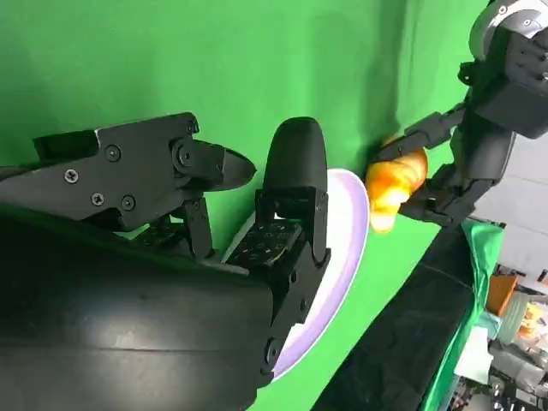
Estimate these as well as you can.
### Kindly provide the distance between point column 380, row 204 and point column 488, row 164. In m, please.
0.096

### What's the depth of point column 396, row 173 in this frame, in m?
0.320

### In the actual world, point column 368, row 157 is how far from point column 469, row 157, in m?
0.097

